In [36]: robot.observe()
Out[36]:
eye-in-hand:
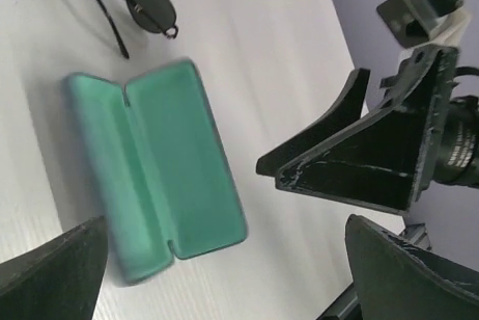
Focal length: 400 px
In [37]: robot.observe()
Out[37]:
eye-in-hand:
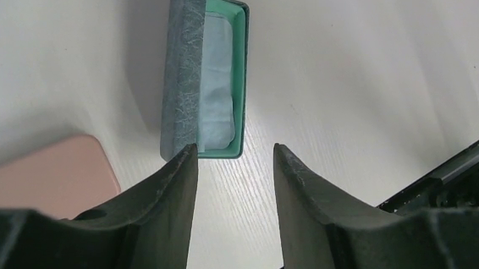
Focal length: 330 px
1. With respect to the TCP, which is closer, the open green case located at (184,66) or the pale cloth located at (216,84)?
the open green case
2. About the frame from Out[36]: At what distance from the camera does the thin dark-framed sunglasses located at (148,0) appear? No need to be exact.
around 36 cm
